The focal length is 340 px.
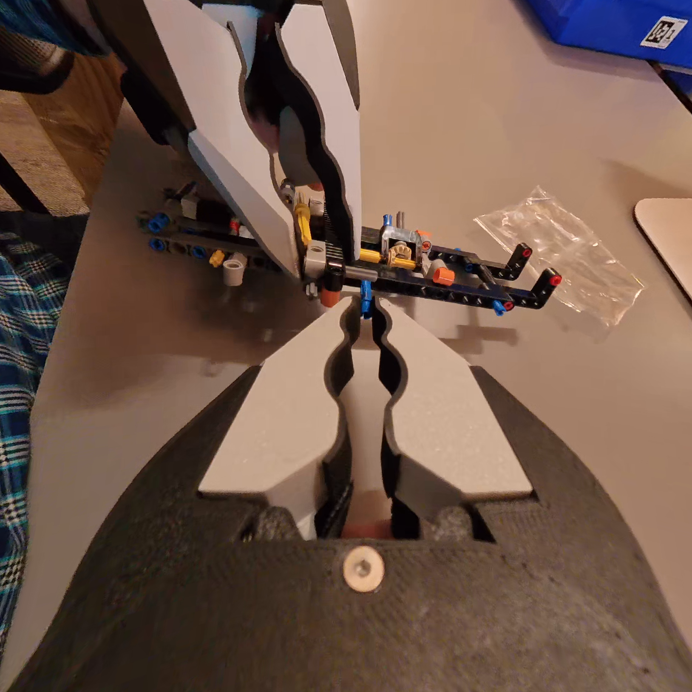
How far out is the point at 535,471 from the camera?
0.217 feet

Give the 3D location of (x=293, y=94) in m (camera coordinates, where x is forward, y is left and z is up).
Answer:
(0.143, 0.022, 0.107)

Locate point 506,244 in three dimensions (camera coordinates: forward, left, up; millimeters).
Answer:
(235, -115, 73)

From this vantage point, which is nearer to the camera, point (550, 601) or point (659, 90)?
point (550, 601)

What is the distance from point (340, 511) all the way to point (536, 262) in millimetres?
206

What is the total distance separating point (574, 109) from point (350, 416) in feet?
1.320

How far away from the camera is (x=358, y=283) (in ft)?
0.525

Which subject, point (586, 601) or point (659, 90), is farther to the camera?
point (659, 90)

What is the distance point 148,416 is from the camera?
0.159 meters

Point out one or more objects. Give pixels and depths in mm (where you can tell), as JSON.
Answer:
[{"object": "blue pin", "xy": [366, 296]}, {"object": "blue bin", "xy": [648, 0], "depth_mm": 349}, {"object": "assembly", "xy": [436, 278], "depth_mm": 165}, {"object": "clear plastic bag", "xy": [560, 251]}]

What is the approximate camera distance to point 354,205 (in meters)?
0.150

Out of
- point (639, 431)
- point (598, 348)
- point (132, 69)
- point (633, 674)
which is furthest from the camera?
point (598, 348)

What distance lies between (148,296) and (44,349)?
0.061 meters

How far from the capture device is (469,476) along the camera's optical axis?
0.217 feet

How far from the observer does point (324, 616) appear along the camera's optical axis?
47 millimetres

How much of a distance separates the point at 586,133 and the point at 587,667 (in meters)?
0.427

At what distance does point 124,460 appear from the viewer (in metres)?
0.151

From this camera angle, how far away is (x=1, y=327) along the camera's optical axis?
0.155 meters
